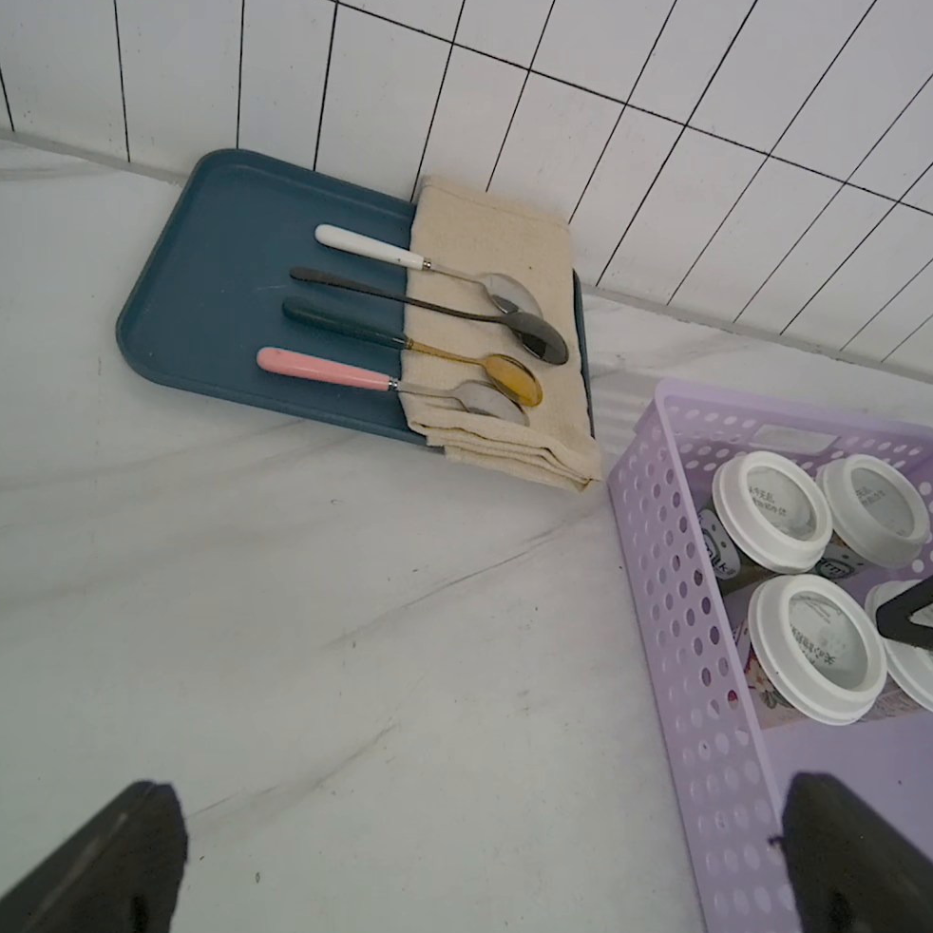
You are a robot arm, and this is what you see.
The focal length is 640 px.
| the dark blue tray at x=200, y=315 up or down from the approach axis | down |
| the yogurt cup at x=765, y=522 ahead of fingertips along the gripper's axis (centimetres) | 23.3 |
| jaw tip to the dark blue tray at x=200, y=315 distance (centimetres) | 37.7 |
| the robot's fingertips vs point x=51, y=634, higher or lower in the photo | lower |
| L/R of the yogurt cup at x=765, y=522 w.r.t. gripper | right |
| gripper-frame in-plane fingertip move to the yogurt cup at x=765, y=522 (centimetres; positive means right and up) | 16.9, -10.9 |
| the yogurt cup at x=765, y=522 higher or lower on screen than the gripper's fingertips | higher |
